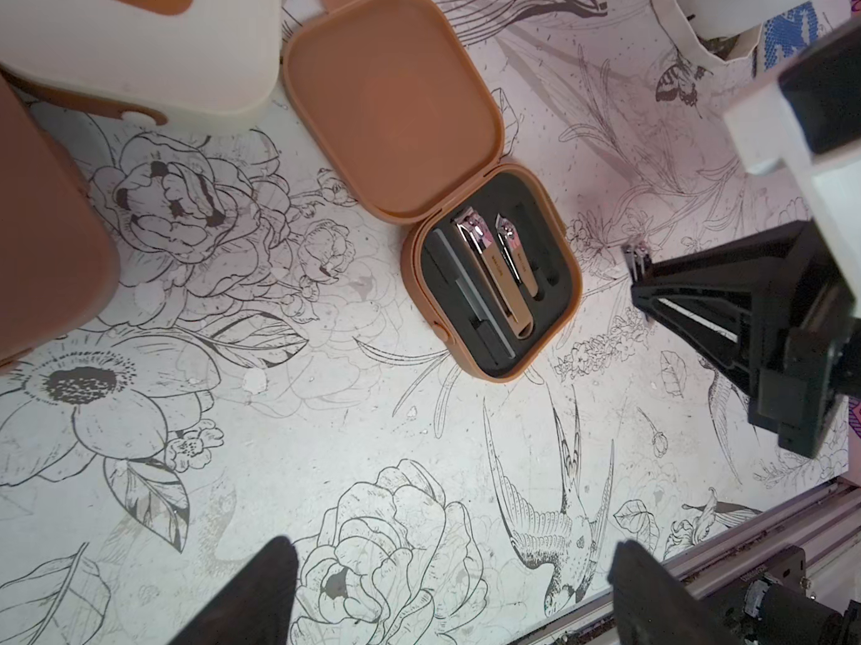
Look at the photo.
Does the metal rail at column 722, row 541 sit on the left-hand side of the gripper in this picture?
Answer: no
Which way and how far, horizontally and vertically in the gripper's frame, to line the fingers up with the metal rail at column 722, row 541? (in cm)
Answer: right by 25.9 centimetres, down by 27.3 centimetres
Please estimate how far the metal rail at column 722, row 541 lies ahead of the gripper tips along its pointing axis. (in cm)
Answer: 21.5 centimetres
